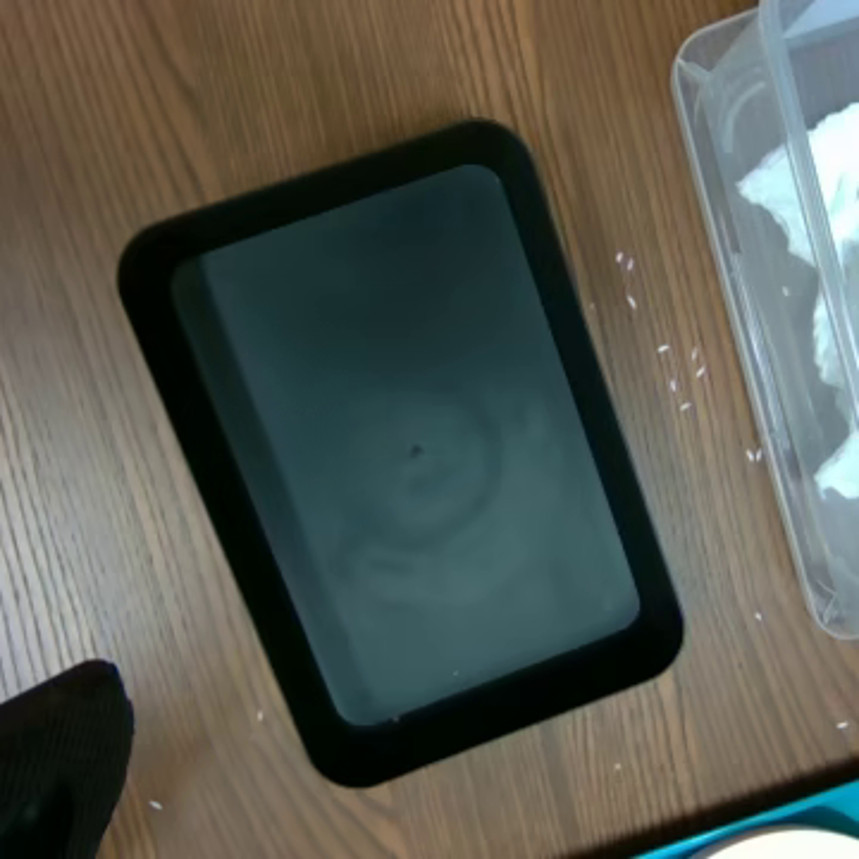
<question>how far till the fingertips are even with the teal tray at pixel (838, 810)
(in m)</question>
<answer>approx. 0.222 meters</answer>
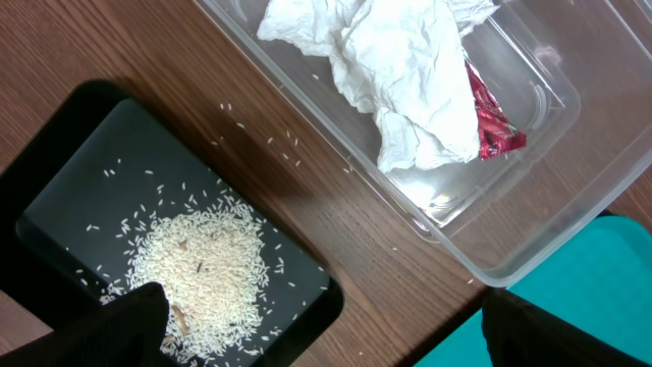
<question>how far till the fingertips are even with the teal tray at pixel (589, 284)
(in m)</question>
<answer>approx. 0.178 meters</answer>
